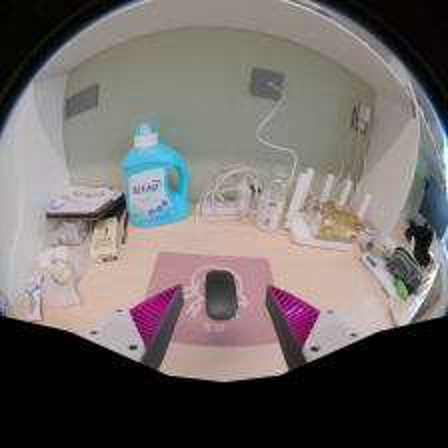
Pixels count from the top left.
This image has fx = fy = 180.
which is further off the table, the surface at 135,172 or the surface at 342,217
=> surface at 135,172
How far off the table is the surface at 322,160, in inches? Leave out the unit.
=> 8.1
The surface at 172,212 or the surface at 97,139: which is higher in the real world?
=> surface at 97,139
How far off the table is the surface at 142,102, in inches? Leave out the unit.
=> 13.4
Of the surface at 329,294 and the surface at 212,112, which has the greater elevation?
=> surface at 212,112
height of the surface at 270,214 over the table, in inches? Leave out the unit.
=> 2.6
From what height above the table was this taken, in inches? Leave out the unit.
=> 12.2
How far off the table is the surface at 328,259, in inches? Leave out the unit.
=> 0.0
